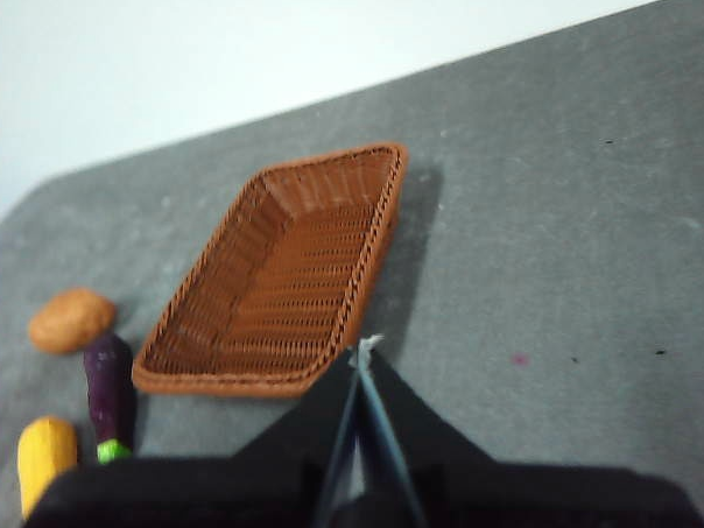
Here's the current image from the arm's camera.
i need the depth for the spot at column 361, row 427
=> 113 mm.
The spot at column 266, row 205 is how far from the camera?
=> 587 mm.
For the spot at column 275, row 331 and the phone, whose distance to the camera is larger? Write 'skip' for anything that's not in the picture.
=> skip
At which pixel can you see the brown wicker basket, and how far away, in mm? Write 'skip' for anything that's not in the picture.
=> column 281, row 277, 538 mm
